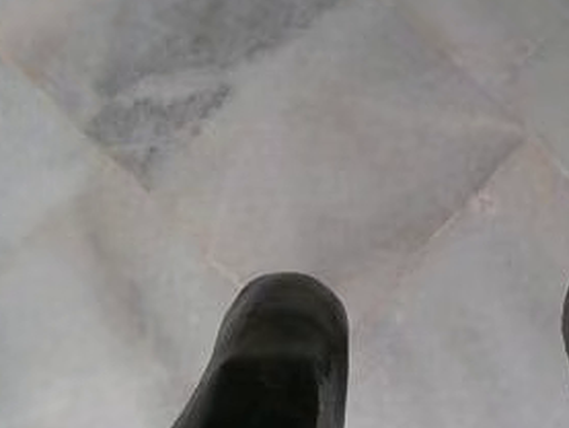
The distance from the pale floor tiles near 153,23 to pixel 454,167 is 27 cm.
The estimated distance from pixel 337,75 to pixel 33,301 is 33 cm.
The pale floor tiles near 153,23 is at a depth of 70 cm.
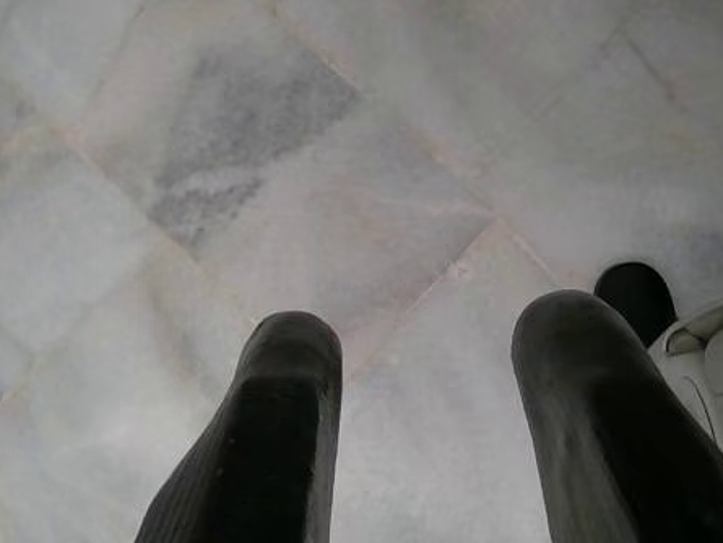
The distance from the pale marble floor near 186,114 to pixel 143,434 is 34 cm.
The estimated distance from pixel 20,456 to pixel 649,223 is 72 cm.
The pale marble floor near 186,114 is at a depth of 69 cm.
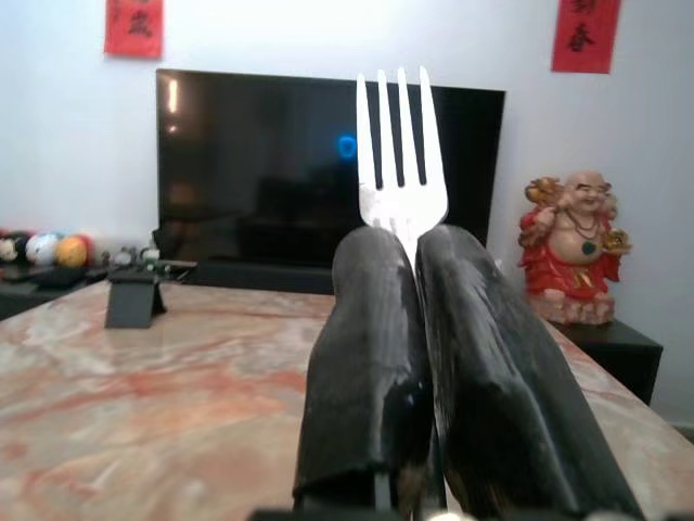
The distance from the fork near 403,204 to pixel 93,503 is 34 cm.
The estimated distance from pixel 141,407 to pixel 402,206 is 42 cm.
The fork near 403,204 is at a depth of 12 cm.
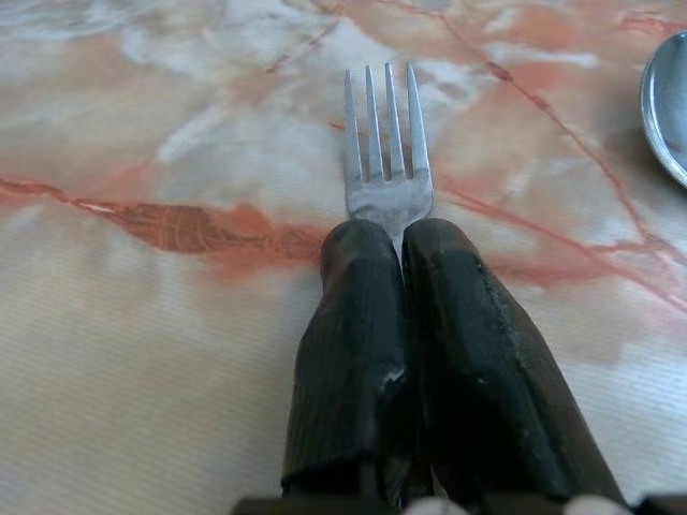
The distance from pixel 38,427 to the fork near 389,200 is 10 cm.
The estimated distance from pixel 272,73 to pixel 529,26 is 10 cm.
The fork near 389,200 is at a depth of 12 cm.
